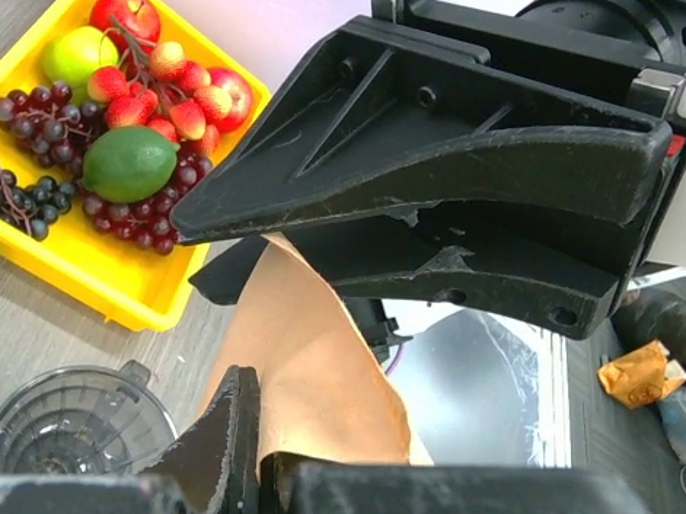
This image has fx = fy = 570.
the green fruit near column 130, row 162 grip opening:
0.072 m.
